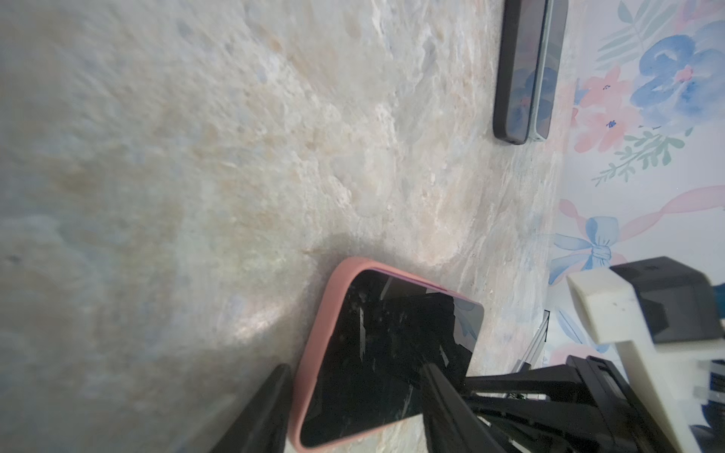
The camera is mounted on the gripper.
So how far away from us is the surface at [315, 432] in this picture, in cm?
9.6 centimetres.

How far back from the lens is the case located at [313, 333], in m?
0.099 metres.

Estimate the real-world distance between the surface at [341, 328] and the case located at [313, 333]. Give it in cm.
1.1 centimetres.

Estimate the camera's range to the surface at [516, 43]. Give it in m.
0.196 metres.

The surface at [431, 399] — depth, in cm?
8.0 centimetres.

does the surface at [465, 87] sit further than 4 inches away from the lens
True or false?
True.

